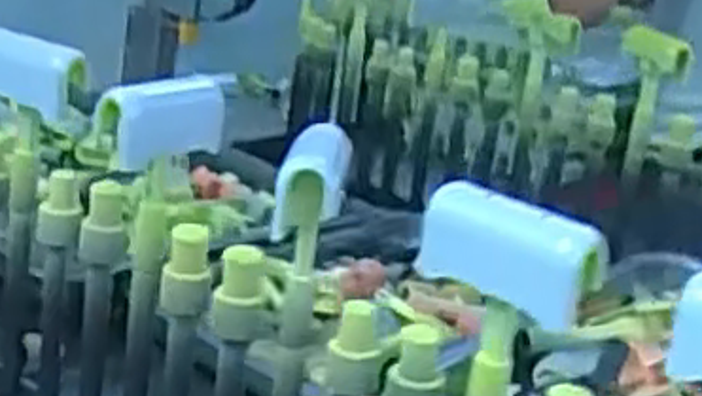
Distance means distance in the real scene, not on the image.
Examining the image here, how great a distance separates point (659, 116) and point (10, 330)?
690 mm

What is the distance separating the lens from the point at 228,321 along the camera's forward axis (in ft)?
1.995

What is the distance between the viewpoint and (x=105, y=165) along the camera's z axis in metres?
0.654

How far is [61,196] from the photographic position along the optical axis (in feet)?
2.272

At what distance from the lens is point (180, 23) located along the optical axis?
142.5 cm

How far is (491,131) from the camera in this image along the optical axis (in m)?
1.332

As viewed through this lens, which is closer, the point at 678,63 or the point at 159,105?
the point at 159,105

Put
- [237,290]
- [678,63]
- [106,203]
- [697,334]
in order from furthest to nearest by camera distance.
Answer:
[678,63] > [106,203] > [237,290] > [697,334]

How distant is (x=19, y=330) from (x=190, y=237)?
259mm

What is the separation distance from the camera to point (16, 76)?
679 millimetres

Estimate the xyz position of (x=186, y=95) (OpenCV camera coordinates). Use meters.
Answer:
(-0.083, -0.051, 0.614)

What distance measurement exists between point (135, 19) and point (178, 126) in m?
0.911

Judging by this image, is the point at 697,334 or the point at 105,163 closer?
the point at 697,334

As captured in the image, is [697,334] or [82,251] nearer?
[697,334]

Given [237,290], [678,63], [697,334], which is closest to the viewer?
[697,334]

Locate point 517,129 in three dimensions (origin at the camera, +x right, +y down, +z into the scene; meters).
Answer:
(0.179, -0.074, 1.327)

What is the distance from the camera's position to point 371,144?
1545 mm

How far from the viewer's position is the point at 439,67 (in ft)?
4.315

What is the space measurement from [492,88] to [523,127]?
3.72 inches

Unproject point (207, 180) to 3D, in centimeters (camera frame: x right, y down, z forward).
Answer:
(-13.8, -1.6, 117.3)

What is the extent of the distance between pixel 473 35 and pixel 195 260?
2.434ft

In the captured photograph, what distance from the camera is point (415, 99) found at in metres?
1.408

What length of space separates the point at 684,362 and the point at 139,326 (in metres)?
0.408
